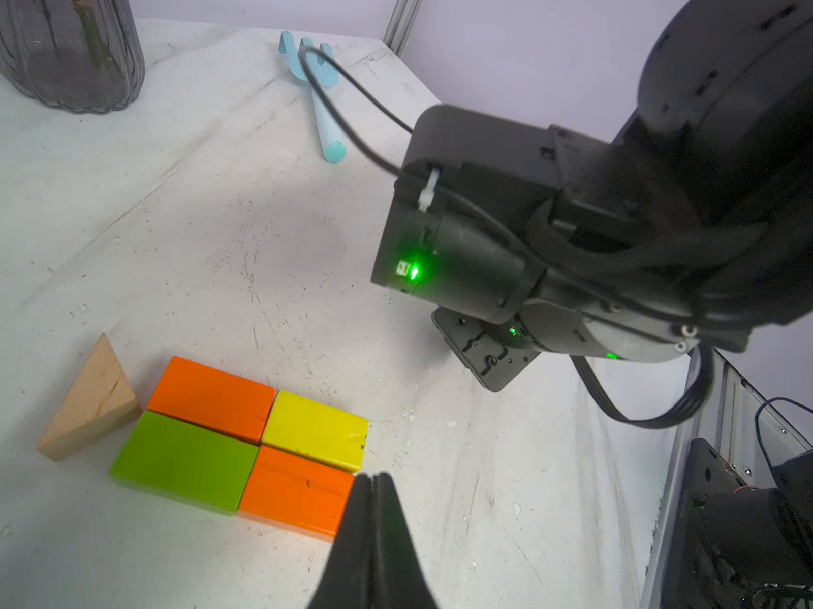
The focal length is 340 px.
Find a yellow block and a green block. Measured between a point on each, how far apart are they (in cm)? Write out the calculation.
Yellow block: pixel (310, 430), depth ≈ 20.2 cm
Green block: pixel (178, 462), depth ≈ 16.9 cm
Gap in the image plane ≈ 5.9 cm
Depth gap = 20.2 − 16.9 = 3.3 cm
Straight-line distance = √(gap in the image plane² + depth gap²) = √(5.9² + 3.3²) = 6.8 cm
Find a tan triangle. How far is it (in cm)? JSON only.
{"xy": [100, 404], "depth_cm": 16.9}
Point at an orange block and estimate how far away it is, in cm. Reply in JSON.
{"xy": [198, 394], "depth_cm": 18.9}
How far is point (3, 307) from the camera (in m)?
0.20
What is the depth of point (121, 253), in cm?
24.1
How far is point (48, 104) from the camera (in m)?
0.27
